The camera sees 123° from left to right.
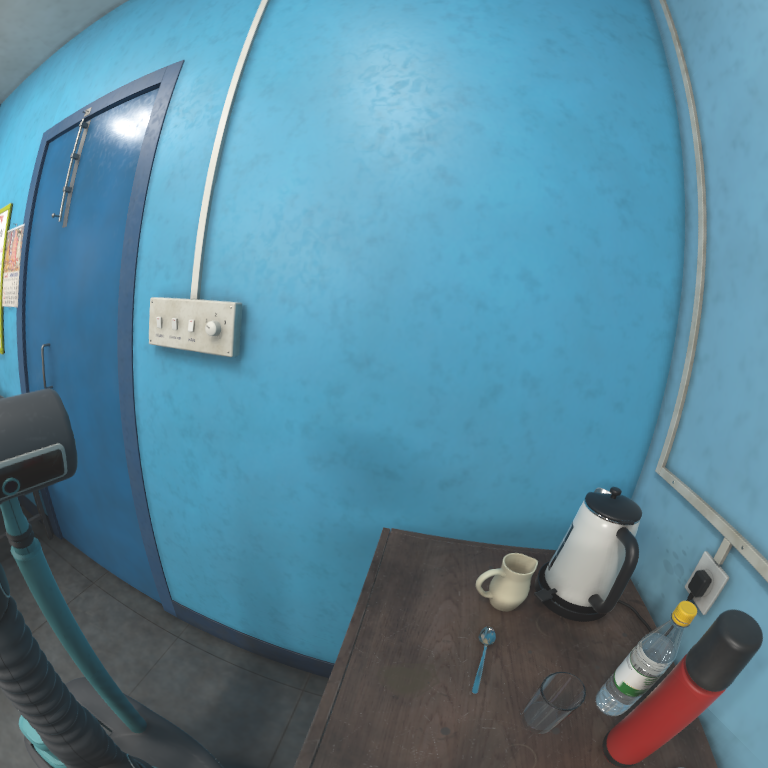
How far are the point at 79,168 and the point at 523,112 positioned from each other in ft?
4.960

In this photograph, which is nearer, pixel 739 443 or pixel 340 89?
pixel 739 443

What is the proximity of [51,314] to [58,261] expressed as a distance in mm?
216

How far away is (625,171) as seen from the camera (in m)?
0.575

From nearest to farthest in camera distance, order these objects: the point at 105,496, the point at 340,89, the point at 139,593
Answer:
the point at 340,89
the point at 105,496
the point at 139,593

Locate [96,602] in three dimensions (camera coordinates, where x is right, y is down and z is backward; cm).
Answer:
(-130.1, 98.9, -102.9)

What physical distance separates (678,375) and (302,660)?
4.856ft

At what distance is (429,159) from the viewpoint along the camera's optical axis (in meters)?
0.657

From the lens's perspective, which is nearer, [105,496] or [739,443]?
[739,443]

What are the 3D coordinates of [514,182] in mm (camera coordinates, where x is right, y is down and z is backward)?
(274, -423, -636)

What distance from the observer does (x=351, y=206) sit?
2.323 feet

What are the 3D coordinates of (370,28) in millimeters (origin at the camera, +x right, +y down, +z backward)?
(-35, -912, -594)

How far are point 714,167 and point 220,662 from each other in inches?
83.10

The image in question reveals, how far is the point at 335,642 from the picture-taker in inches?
38.61

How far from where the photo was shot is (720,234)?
1.453ft

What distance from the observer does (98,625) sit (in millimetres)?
921

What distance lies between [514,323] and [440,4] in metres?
0.886

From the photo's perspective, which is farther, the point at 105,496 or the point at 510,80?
the point at 105,496

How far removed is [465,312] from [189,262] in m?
0.702

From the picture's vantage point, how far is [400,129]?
65.2cm

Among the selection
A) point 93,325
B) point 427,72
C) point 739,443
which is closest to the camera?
point 739,443

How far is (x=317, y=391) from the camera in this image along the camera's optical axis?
2.640ft

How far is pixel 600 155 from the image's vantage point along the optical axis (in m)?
0.580
